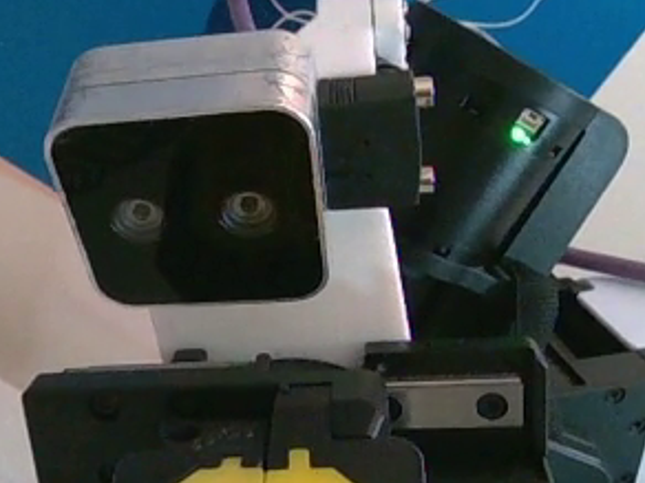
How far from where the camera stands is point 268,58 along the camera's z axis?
136mm

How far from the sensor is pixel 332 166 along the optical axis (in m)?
0.144

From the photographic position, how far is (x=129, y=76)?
136 mm

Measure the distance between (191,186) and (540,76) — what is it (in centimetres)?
12.7

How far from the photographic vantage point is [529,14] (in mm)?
643

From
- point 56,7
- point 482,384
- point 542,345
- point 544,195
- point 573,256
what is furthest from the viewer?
point 56,7

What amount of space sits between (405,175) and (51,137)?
0.190 ft

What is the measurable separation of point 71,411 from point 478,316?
13.6 cm

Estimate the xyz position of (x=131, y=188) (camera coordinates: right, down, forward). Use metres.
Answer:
(-0.031, -0.008, 0.137)

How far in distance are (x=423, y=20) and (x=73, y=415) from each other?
0.436 ft

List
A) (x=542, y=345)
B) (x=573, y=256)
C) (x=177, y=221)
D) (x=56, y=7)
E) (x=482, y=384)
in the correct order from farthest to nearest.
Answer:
(x=56, y=7), (x=573, y=256), (x=542, y=345), (x=482, y=384), (x=177, y=221)

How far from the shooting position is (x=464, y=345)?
0.577 ft

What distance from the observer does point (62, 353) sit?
27.29 inches

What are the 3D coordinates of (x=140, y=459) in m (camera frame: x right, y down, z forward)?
(-0.032, 0.038, 0.148)

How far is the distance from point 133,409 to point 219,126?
2.47 inches

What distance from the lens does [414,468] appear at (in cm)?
14.0

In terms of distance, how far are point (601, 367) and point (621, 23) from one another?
44.3 centimetres

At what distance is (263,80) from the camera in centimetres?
13.2

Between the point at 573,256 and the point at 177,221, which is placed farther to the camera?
the point at 573,256

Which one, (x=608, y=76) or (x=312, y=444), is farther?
(x=608, y=76)

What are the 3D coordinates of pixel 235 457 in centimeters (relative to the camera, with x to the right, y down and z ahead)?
(-1.5, 3.7, 14.6)

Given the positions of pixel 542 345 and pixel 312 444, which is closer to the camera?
pixel 312 444

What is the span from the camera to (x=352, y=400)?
6.11 inches
